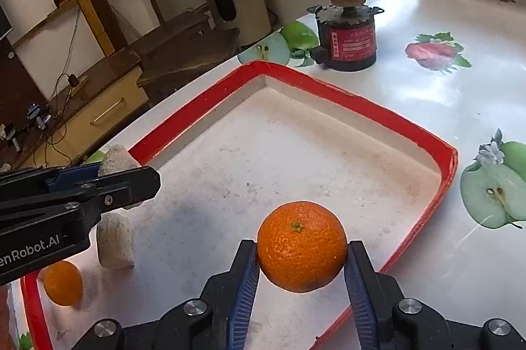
Measured horizontally, which is nearer the right border of the photo: the small green round fruit seen at (523, 158) or the small orange mandarin seen at (301, 239)? -> the small green round fruit
If the arm must approach the small green round fruit seen at (523, 158) from the side without crossing over the small orange mandarin seen at (301, 239) in the image, should it come from the left or right? -> right
